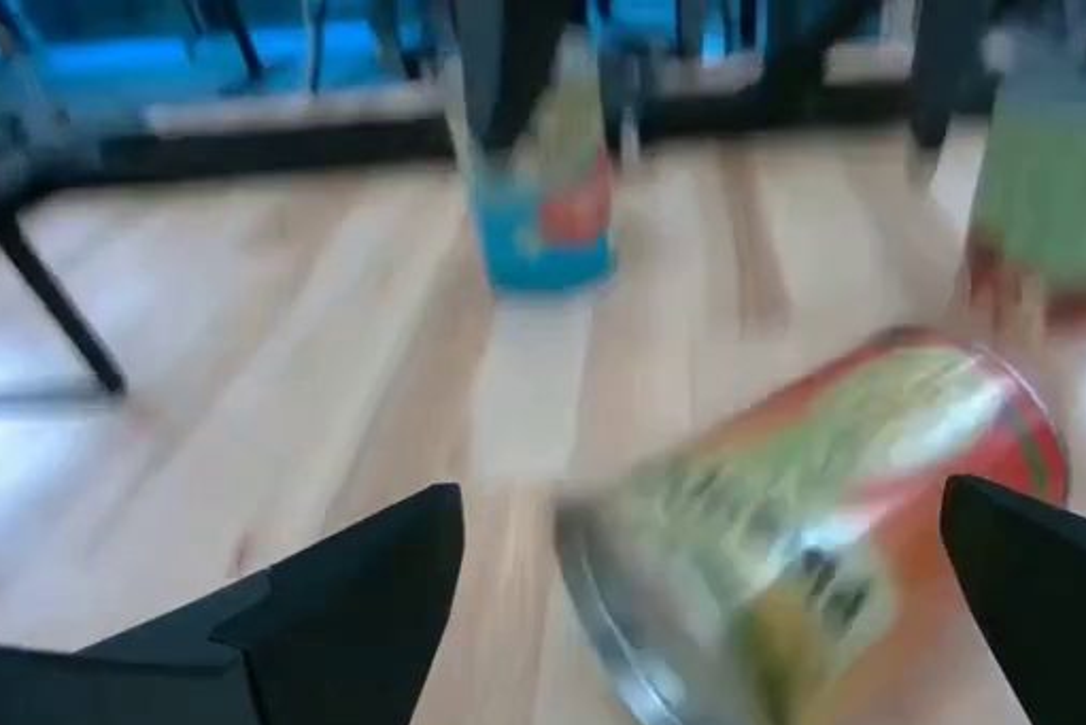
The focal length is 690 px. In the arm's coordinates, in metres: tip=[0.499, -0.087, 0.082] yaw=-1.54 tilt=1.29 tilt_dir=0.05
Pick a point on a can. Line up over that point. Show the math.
Can: at (755, 570)
Going straight down, the gripper lands at: (703, 575)
Error right in the image ≈ 0.009 m
Error up in the image ≈ 0.000 m
Image right, in the arm's axes = (cos(yaw), sin(yaw)) = (cos(-1.54), sin(-1.54)) = (0.031, -1.000)
Image up, in the arm's axes = (-sin(yaw), cos(yaw)) = (1.000, 0.031)
Move = error right × image right + error up × image up = 0.009 × (0.031, -1.000) + 0.000 × (1.000, 0.031) = (0.000, -0.009) m
New position = tip + move = (0.499, -0.087) + (0.000, -0.009) = (0.499, -0.096) m
Distance to move = √(0.000² + (-0.009)²) = 0.009 m
Lined up to begin with (within 0.02 m)? 0.009 < 0.02, so yes
